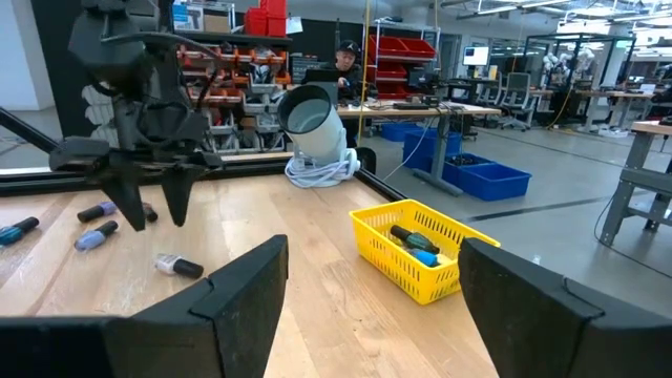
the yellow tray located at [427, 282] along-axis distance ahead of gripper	19.3 centimetres
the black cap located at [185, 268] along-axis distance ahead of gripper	23.8 centimetres
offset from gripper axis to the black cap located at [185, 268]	18.6 centimetres left and 16.5 centimetres down
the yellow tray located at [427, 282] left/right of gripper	right
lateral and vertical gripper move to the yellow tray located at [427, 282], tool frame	8.0 centimetres right and 15.2 centimetres down
